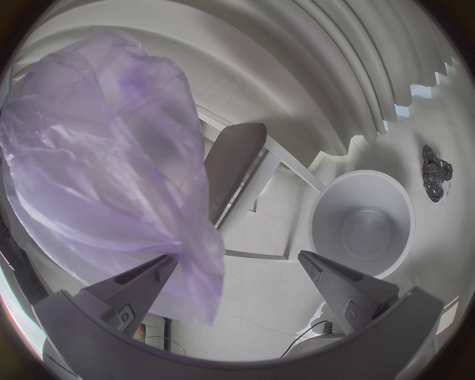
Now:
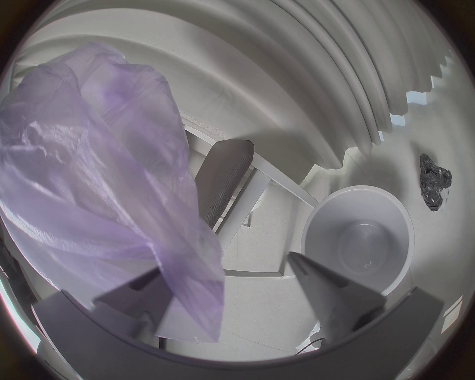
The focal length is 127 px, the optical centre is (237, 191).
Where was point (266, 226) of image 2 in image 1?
[272, 211]
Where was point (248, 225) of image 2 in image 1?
[254, 211]
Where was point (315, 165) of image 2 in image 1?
[320, 152]
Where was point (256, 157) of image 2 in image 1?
[268, 140]
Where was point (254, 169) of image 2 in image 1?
[265, 152]
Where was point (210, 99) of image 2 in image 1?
[220, 85]
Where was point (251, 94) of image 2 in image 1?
[261, 80]
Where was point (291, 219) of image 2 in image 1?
[296, 205]
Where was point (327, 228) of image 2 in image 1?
[332, 211]
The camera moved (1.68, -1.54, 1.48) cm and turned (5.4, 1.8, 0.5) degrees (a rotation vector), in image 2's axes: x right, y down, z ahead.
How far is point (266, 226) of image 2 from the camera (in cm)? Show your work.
Match in image 1: (272, 211)
Lens distortion: small
Without the rotation = (272, 211) rotated by (-5.4, -1.8, -0.5) degrees = (269, 223)
Parallax in x = 269 - 266 = 3 px, too small to triangulate
Estimated depth: about 67.7 cm
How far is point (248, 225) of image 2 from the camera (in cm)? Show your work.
Match in image 1: (254, 211)
Lens distortion: small
Without the rotation = (254, 211) rotated by (-5.4, -1.8, -0.5) degrees = (250, 223)
Parallax in x = 250 - 248 = 2 px, too small to triangulate
Estimated depth: about 80.7 cm
